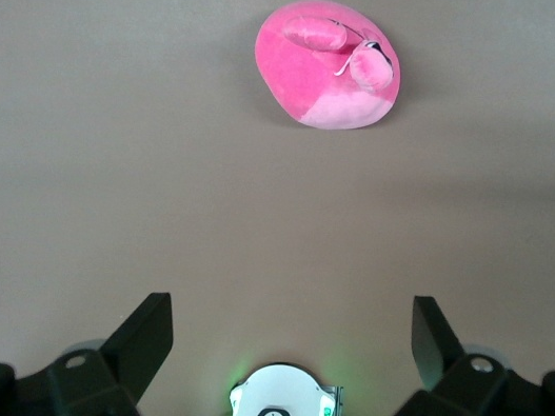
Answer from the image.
Operator: Relative to where the hand is now, is the small pale-pink-and-white plush left or right?
Robot: Right.
Operator: How much do I need to move up or down, in my own frame, to center the gripper on the small pale-pink-and-white plush? Use millimetres.
Robot: 141 mm up.
Operator: How far ahead of your fingertips is the small pale-pink-and-white plush, counting only the way the gripper faces? Use millimetres.
Robot: Approximately 284 mm.
